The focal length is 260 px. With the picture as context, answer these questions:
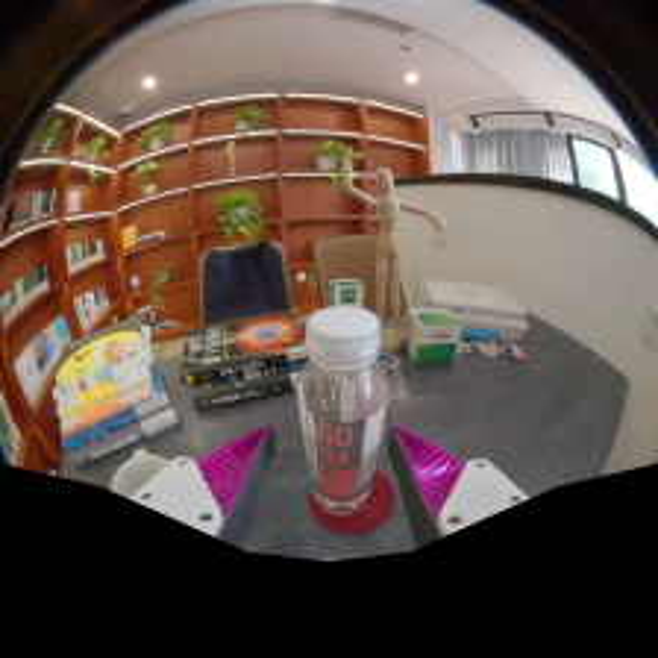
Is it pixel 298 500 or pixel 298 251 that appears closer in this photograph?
pixel 298 500

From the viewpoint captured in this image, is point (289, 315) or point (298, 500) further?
point (289, 315)

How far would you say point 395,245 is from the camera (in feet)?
1.33

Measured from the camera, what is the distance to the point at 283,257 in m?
0.94

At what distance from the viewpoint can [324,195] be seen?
2251 mm

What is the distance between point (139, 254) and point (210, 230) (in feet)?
2.74

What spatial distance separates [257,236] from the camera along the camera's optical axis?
219.4 cm

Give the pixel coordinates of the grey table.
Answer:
(544, 412)

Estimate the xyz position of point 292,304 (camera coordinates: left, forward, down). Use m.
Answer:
(0.148, 0.983, -0.091)

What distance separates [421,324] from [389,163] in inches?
101.30

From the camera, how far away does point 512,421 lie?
278 mm

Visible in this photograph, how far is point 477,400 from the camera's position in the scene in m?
0.33

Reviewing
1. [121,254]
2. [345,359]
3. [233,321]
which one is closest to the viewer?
[345,359]

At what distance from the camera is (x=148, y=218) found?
178.7cm

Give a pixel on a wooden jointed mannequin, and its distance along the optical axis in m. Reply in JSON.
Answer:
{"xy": [386, 218], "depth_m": 0.384}

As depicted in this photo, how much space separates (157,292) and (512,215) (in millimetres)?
2731

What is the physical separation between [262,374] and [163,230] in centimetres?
229.0

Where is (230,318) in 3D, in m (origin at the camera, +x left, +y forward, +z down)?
(0.382, 0.931, -0.034)

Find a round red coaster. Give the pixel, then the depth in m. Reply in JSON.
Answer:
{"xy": [377, 506], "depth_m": 0.203}

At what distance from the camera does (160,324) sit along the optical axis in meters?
2.22
